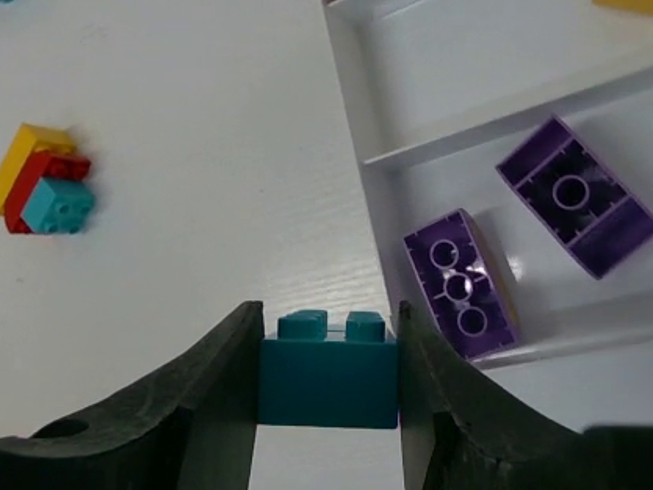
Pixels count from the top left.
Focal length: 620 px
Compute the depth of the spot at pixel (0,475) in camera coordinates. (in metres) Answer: approx. 0.045 m
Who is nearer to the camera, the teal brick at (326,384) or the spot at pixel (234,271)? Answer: the teal brick at (326,384)
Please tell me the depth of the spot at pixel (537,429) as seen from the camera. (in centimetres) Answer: approx. 7.5 cm
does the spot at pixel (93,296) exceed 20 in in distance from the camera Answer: no
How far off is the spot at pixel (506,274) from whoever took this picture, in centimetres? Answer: approx. 27.9 cm
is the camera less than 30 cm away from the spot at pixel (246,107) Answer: no
